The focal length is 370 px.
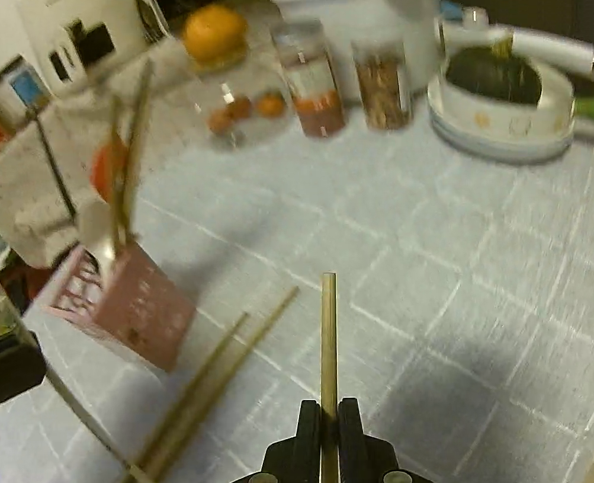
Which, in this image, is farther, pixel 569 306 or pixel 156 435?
pixel 156 435

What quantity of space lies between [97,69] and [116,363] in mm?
572

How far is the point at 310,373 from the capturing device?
0.249m

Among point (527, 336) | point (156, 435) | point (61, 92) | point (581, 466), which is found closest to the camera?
point (581, 466)

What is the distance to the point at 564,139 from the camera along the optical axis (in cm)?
29.6

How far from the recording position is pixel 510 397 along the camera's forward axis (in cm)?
19.3

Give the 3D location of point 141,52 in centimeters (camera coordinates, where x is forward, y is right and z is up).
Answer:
(61.2, -30.9, 38.9)

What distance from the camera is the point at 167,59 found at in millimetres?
604

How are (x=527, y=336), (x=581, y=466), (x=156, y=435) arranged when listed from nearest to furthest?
1. (x=581, y=466)
2. (x=527, y=336)
3. (x=156, y=435)

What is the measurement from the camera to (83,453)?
25.6 centimetres

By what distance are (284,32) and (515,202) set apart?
0.297 meters

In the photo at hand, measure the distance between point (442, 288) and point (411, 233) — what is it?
6.3cm

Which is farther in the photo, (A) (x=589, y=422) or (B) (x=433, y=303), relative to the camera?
(B) (x=433, y=303)

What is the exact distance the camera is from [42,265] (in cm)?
74.4

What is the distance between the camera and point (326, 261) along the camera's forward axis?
315mm

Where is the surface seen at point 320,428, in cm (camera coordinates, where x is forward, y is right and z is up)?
(10.1, 0.7, -5.6)

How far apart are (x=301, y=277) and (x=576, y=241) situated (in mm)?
248

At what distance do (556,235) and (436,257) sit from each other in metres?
0.116

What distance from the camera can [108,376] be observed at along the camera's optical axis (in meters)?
0.305

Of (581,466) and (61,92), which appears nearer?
(581,466)

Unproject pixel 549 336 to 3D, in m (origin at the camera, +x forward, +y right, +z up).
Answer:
(0.210, 0.181, -0.060)

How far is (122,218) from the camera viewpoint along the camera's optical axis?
0.233 metres

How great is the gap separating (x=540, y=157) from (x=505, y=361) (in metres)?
0.229
